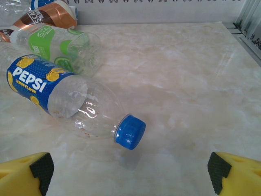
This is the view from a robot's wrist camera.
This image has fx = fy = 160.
In the wrist camera view, aligning the jaws with the brown-labelled bottle located at [45, 16] takes a move of 160 millimetres left and 83 millimetres up.
The distance from the fingertips to the Pepsi bottle located at [61, 94] is 108 millimetres.
To center the green-labelled bottle located at [61, 45] on the tool axis, the gripper moves 96 millimetres left and 44 millimetres up.
Counting only the direction the gripper points, the green-labelled bottle located at [61, 45] is ahead of the jaw tips by 164 millimetres.
The axial distance from the jaws to the brown-labelled bottle located at [45, 16] is 268 millimetres.
